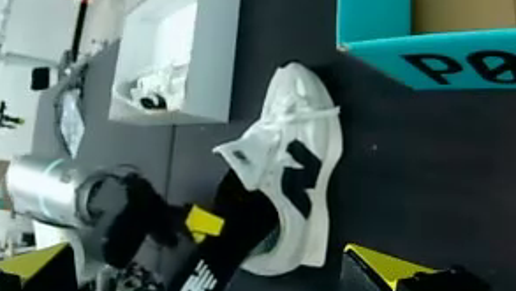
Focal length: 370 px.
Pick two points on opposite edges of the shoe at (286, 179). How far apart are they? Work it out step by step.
True size ≈ 24.7 cm
Edges: (267, 88), (304, 264)
Size in the image = √((304 − 267)² + (264 − 88)²) = 180 px
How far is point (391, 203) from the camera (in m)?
0.398
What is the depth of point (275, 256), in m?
0.429
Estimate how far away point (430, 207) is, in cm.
35.5
